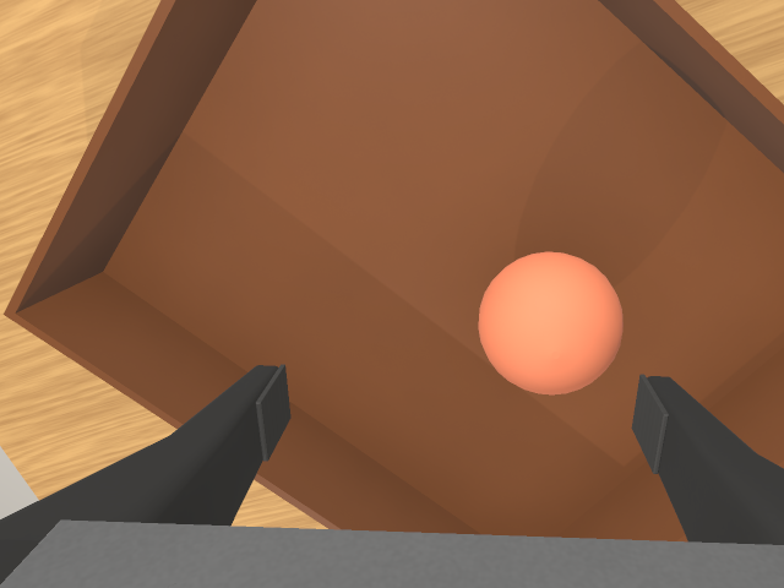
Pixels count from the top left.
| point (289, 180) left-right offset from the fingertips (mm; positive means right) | -74 |
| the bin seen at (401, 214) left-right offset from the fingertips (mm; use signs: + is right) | -27 |
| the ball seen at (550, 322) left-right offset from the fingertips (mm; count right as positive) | 30 |
